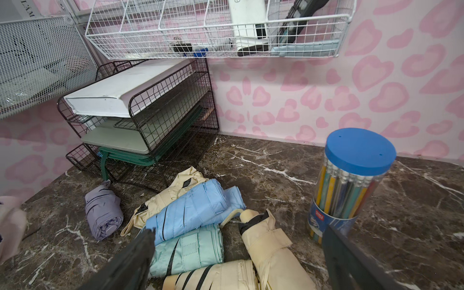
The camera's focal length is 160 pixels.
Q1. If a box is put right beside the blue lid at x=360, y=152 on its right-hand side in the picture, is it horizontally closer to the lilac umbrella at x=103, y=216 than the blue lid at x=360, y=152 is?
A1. no

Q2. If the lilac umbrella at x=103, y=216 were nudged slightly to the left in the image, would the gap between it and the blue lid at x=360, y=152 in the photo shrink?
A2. no

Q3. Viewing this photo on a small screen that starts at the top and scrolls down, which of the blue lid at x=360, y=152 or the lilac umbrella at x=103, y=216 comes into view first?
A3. the blue lid

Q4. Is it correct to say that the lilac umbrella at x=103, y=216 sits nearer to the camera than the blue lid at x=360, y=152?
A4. no

